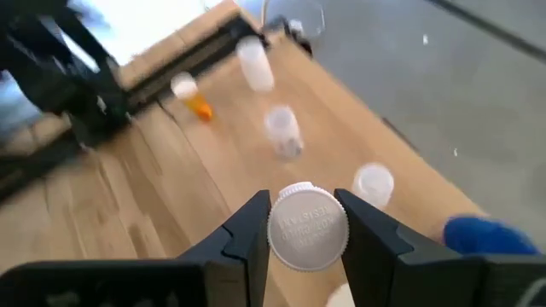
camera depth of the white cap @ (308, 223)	0.09 metres.
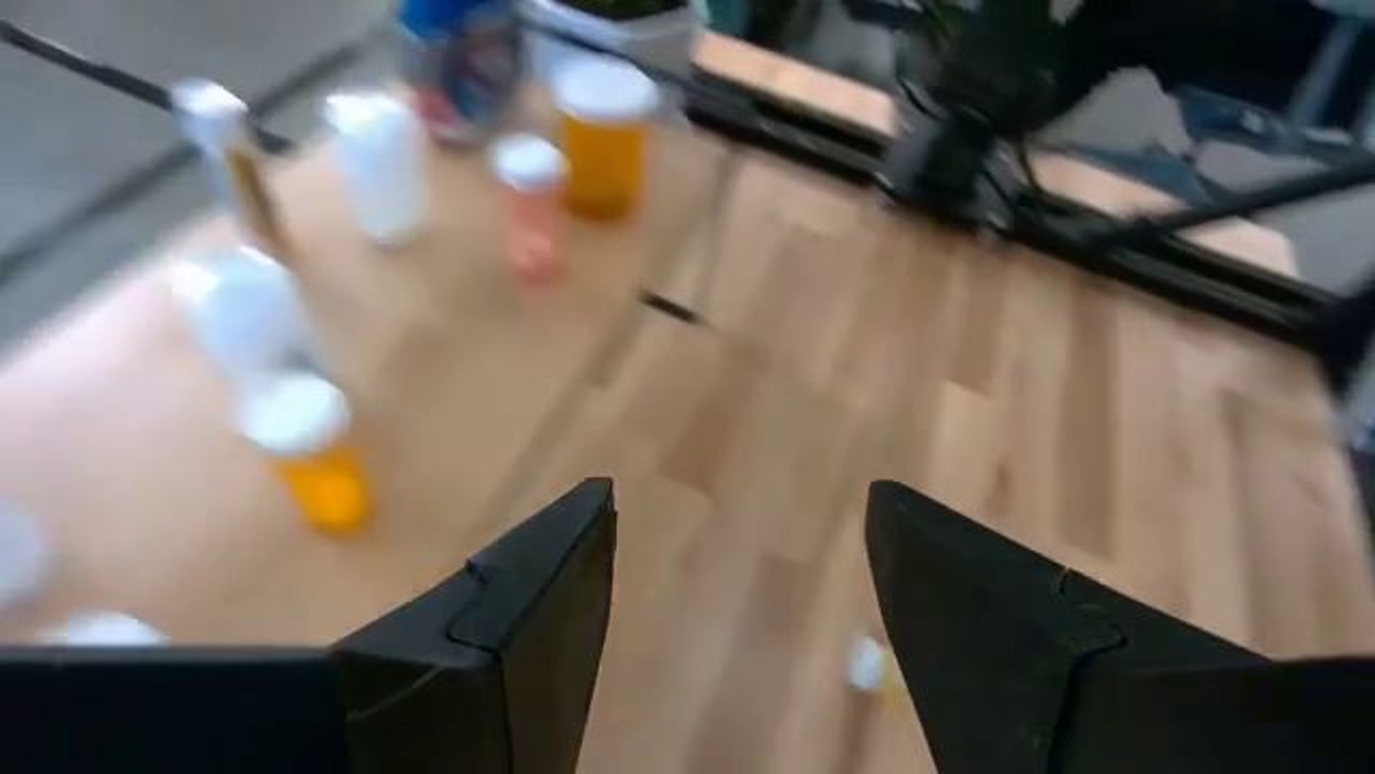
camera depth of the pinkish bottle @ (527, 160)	0.29 metres.
